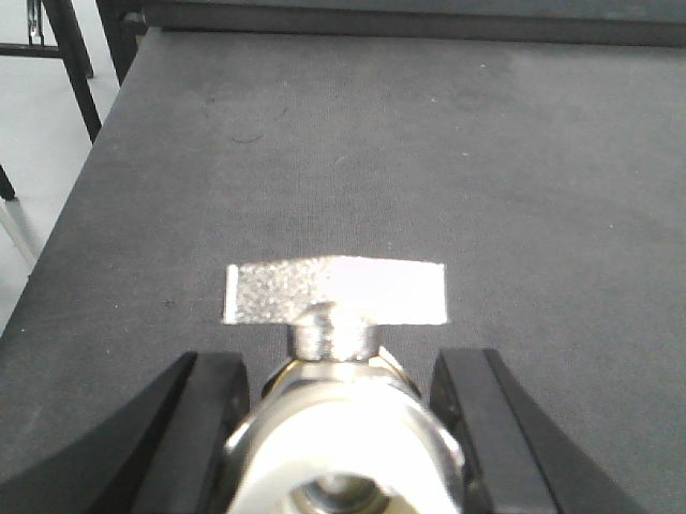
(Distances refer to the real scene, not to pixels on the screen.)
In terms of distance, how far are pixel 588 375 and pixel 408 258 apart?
182mm

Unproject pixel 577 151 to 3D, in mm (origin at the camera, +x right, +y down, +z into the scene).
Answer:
(298, -99, 644)

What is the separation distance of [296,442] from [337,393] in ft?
0.04

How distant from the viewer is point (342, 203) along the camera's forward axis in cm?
56.8

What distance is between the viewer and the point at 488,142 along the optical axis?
2.140ft

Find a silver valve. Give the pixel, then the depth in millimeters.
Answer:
(344, 429), 89 millimeters

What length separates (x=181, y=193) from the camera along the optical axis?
22.37 inches

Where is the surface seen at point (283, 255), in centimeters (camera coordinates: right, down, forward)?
(-4.5, 2.1, 51.2)

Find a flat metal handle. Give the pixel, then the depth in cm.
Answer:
(333, 292), 11.4 cm

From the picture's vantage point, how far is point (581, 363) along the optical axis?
0.44 meters

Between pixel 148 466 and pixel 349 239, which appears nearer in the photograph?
pixel 148 466

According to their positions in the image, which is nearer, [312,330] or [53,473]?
[53,473]

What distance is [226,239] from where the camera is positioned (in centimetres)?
52.3

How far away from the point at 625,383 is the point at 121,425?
444 millimetres

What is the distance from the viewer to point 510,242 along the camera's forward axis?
1.761 ft

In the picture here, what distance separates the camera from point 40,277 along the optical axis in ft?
1.57

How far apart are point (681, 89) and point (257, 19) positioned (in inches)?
24.04

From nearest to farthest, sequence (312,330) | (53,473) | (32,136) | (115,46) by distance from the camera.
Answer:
1. (53,473)
2. (312,330)
3. (115,46)
4. (32,136)

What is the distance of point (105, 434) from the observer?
0.09m
